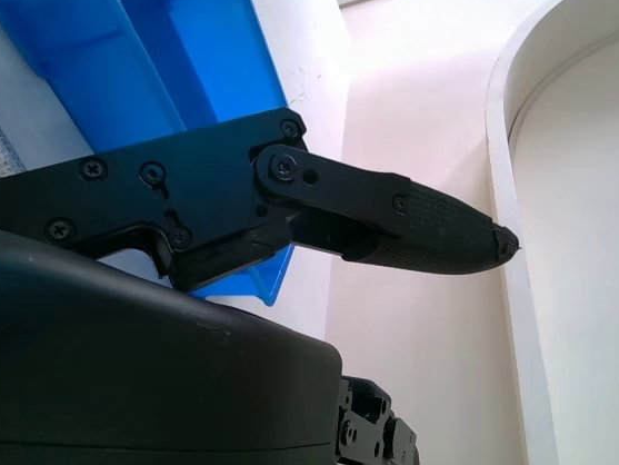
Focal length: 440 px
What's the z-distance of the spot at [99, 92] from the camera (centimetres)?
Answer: 22.5 cm
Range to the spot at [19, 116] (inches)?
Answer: 8.5 in
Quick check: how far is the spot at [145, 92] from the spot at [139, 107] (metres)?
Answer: 0.010 m
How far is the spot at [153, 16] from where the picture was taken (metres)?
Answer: 0.305 m
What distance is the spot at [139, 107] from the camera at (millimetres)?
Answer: 226 mm
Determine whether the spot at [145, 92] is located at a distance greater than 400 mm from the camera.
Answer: Nope
